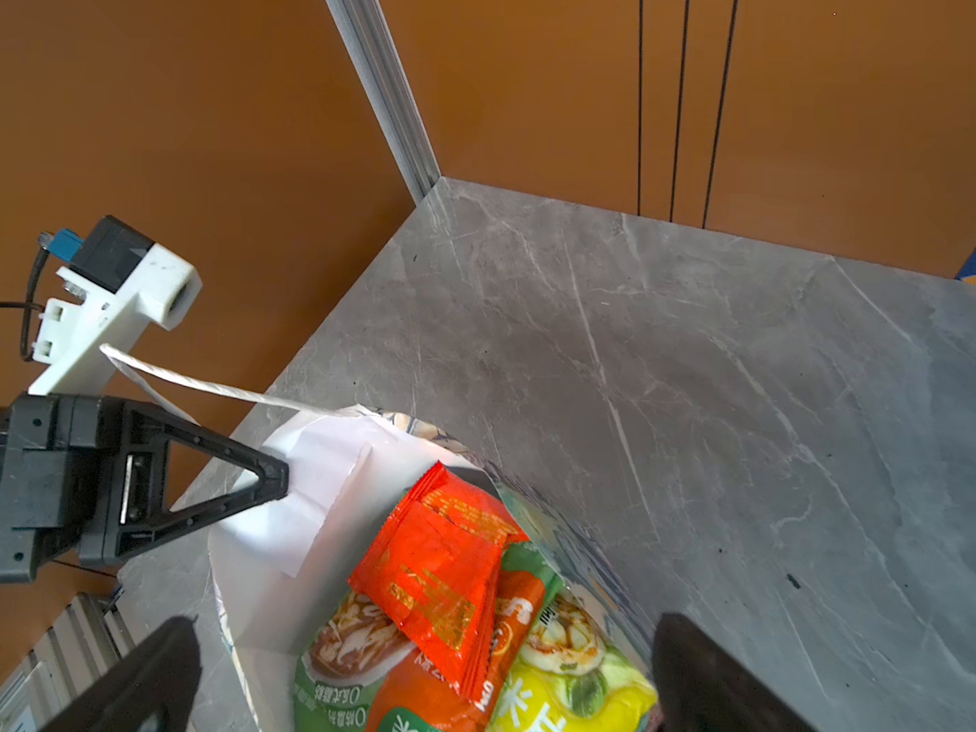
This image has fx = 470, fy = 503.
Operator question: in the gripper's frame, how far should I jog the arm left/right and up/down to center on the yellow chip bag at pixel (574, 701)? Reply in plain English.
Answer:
Move the gripper 6.6 centimeters to the right and 11.6 centimeters down.
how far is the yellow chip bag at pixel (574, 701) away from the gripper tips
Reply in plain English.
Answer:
About 14.4 centimeters.
